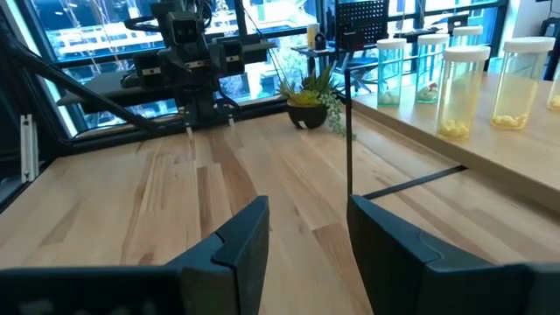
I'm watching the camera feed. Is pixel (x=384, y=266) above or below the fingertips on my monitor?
below
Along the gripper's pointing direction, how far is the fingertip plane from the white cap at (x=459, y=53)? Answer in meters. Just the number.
0.097
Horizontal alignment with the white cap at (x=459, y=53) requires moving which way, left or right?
right
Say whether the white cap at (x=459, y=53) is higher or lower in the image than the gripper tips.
higher
